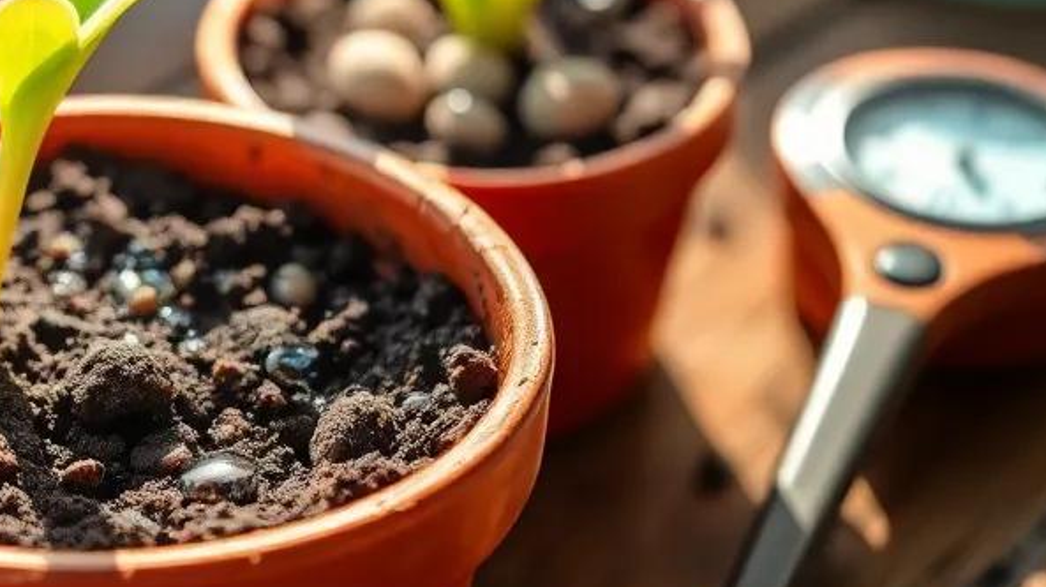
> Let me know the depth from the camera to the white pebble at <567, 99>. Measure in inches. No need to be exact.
23 inches
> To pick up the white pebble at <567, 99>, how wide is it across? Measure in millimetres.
16 millimetres
